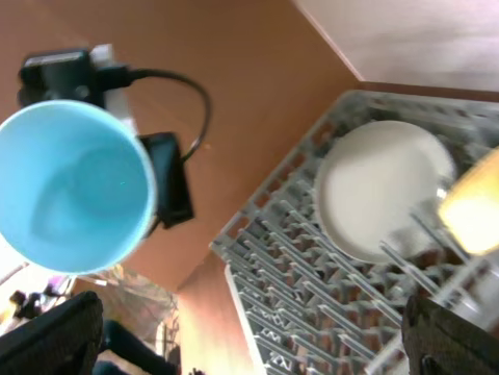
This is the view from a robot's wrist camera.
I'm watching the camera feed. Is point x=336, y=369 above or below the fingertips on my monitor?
Below.
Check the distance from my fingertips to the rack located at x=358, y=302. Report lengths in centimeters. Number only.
43.3
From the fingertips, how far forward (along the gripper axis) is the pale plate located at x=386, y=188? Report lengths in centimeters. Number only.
34.2
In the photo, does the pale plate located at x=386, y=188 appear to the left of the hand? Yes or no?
No.
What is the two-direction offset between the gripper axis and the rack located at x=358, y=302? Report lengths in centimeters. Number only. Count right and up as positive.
[15.1, -27.7]
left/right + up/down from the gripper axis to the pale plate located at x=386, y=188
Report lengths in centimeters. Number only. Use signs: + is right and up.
[18.0, -11.9]
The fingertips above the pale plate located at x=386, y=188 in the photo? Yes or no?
No.
